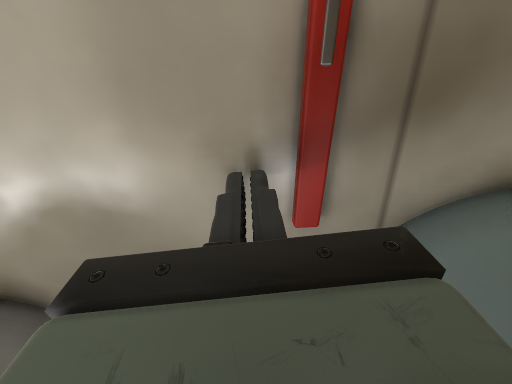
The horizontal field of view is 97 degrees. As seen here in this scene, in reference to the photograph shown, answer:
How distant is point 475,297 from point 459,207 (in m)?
0.080

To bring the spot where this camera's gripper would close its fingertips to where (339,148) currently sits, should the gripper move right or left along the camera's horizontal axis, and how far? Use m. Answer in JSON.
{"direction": "right", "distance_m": 0.068}

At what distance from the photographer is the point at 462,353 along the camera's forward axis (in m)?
0.044

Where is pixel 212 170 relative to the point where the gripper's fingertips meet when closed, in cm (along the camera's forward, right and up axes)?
(1.0, -2.7, 1.0)

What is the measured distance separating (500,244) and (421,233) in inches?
1.79

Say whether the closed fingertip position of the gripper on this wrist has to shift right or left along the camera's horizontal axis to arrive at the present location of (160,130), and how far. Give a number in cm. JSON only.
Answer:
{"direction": "left", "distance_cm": 6.0}

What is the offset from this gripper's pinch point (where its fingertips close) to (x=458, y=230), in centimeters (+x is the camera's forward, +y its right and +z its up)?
(1.3, 16.3, -3.6)

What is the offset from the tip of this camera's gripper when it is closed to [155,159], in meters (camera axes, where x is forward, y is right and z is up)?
(0.003, -0.068, 0.018)

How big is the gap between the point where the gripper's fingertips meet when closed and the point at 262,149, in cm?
2.7

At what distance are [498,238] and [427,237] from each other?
40 millimetres

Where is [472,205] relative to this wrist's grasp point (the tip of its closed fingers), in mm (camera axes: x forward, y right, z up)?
(24, 185, -18)

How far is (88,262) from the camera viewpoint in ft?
0.251

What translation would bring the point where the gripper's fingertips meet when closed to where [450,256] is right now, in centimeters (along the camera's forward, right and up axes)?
(0.2, 14.8, -5.4)

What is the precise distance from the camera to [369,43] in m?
0.137

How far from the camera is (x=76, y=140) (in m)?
0.157

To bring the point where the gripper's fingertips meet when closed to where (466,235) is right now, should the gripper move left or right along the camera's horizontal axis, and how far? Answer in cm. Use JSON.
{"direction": "right", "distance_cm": 16.4}

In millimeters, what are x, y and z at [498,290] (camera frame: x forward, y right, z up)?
(138, 147, -60)

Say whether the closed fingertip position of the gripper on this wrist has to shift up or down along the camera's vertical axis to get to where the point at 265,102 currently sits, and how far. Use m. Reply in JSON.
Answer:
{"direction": "up", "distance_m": 0.053}

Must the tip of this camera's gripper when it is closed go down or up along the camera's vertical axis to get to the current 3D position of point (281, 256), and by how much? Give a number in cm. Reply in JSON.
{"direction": "down", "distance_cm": 2.6}

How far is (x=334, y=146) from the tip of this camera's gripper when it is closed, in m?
0.070
